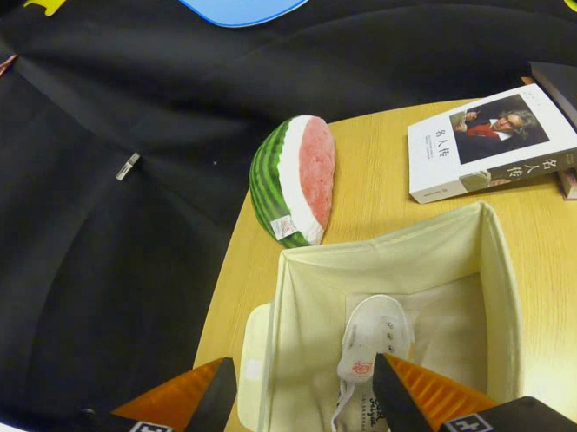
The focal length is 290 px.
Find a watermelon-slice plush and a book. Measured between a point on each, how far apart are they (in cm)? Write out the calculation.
Watermelon-slice plush: pixel (294, 158), depth ≈ 44.1 cm
Book: pixel (502, 140), depth ≈ 28.8 cm
Offset across the image ≈ 28.4 cm
Depth offset = 44.1 − 28.8 = 15.3 cm
Distance = √(offset across the image² + depth offset²) = √(28.4² + 15.3²) = 32.3 cm
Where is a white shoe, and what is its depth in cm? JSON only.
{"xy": [387, 327], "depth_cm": 30.6}
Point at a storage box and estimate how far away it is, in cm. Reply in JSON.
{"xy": [437, 264], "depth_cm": 27.4}
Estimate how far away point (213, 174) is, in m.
0.895
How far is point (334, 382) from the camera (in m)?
0.310
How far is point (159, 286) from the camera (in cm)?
82.7
